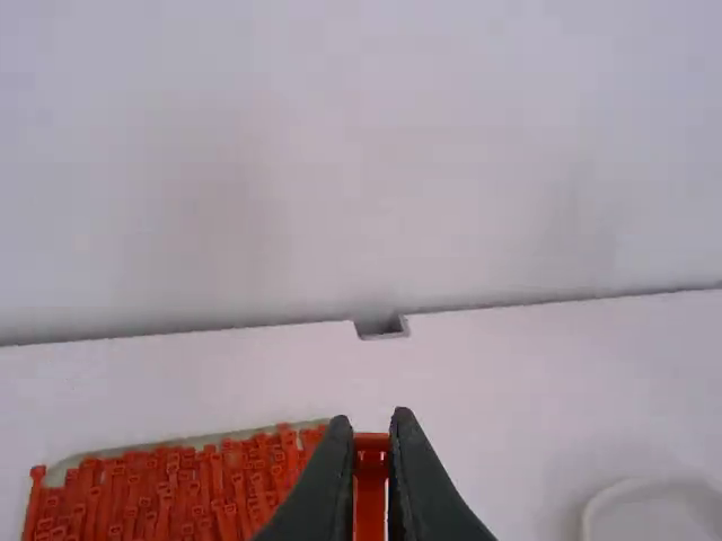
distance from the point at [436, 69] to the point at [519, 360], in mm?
357 millimeters.

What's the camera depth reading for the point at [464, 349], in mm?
538 millimeters.

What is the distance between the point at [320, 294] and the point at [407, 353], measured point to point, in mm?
122 millimeters.

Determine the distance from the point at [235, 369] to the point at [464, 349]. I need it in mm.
268 millimeters.

